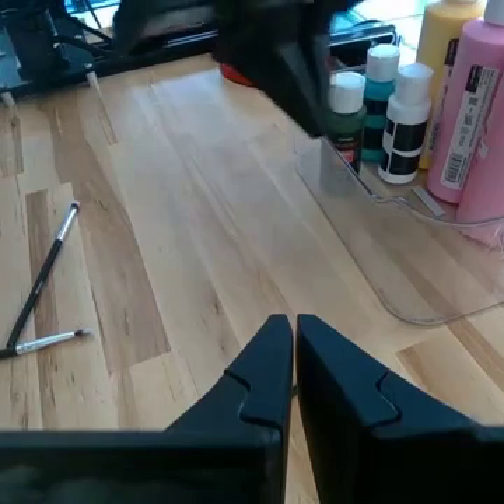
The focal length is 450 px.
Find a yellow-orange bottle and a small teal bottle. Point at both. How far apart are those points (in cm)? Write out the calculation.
Yellow-orange bottle: at (437, 42), depth: about 34.5 cm
Small teal bottle: at (381, 69), depth: about 37.6 cm
Offset across the image: about 3.6 cm
Depth offset = 37.6 - 34.5 = 3.1 cm
Straight-line distance = sqrt(offset across the image^2 + depth offset^2) = sqrt(3.6^2 + 3.1^2) = 4.8 cm
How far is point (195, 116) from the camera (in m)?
0.52
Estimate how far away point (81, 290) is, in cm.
35.2
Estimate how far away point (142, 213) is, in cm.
41.0
